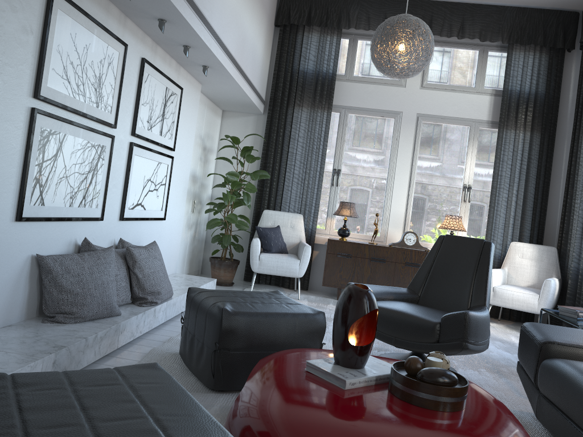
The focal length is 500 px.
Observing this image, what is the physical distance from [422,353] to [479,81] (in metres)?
3.55

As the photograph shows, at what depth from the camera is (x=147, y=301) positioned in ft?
10.1

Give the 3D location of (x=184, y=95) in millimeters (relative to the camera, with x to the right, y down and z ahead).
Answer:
(-896, -865, 4235)

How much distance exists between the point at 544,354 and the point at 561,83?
13.0 feet

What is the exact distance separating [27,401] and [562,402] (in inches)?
76.0

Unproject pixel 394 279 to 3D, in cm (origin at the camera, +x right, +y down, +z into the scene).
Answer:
(102, 81, 503)

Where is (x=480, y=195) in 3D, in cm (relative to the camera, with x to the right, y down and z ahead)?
(205, -3, 546)

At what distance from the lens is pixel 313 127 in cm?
552

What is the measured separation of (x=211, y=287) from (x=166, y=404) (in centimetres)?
327

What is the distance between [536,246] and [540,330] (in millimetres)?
2882

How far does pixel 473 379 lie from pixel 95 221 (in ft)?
7.90

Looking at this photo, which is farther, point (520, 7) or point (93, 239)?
point (520, 7)

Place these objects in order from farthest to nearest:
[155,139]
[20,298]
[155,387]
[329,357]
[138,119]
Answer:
[155,139]
[138,119]
[20,298]
[329,357]
[155,387]

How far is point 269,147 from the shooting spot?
5630 millimetres

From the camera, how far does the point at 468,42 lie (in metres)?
5.53

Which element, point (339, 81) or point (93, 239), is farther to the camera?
point (339, 81)

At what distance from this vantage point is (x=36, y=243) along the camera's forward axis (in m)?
2.45

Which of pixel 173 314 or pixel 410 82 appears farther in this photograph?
pixel 410 82

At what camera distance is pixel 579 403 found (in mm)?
1859

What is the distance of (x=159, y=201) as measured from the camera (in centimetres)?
393

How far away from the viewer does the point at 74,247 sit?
9.20 ft

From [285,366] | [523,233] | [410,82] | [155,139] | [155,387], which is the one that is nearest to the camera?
[155,387]

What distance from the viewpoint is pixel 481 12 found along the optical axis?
536cm
